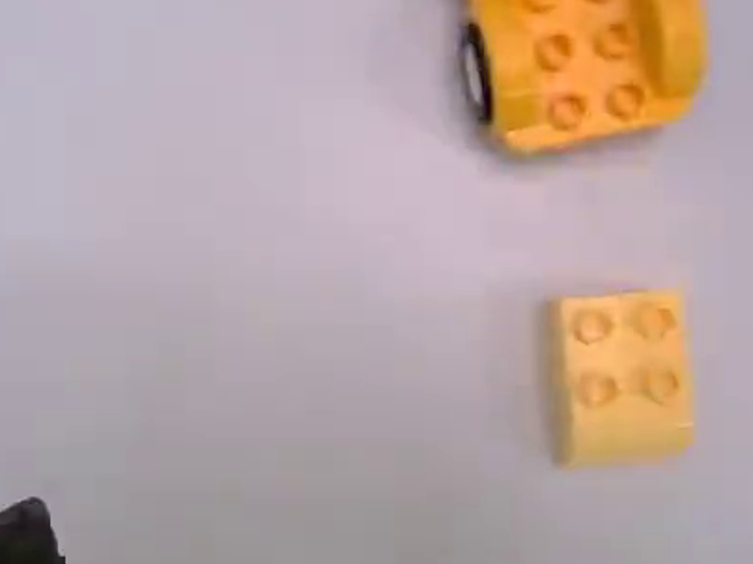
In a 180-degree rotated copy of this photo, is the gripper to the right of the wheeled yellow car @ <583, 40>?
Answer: Yes.
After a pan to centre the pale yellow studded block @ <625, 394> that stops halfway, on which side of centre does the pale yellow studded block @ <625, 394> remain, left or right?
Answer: Right.
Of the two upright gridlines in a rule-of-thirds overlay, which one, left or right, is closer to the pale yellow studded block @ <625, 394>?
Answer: Right.
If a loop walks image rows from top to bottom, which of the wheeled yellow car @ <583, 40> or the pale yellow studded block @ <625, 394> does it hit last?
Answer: The pale yellow studded block.
